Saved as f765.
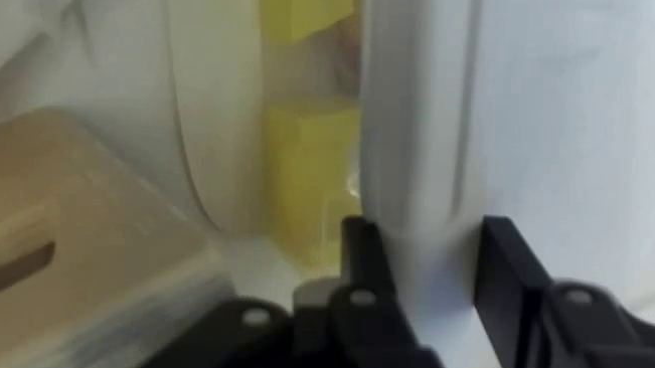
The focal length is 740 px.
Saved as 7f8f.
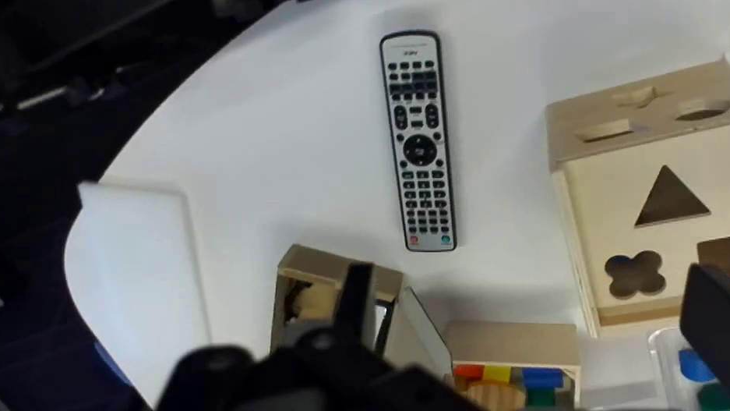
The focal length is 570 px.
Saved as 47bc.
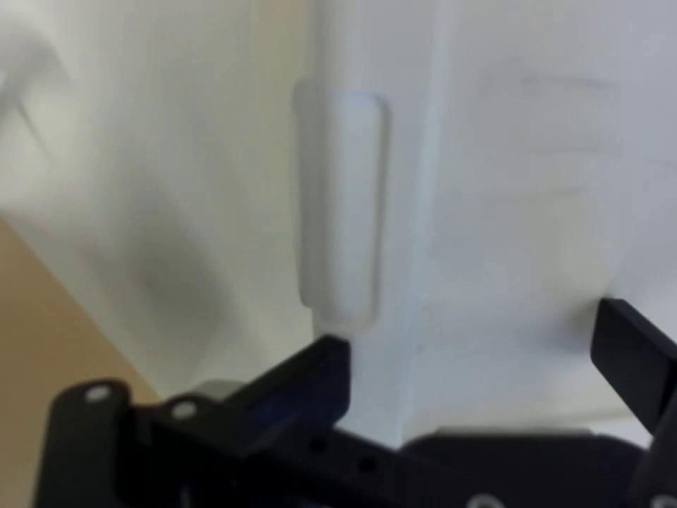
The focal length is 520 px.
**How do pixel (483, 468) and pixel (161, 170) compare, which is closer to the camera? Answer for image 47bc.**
pixel (483, 468)

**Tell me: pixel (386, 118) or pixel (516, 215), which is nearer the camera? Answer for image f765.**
pixel (386, 118)

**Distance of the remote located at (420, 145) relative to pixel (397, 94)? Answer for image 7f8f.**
about 2 inches

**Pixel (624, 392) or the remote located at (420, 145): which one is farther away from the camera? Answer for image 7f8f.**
pixel (624, 392)

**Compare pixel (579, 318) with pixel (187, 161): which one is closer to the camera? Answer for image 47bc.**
pixel (579, 318)

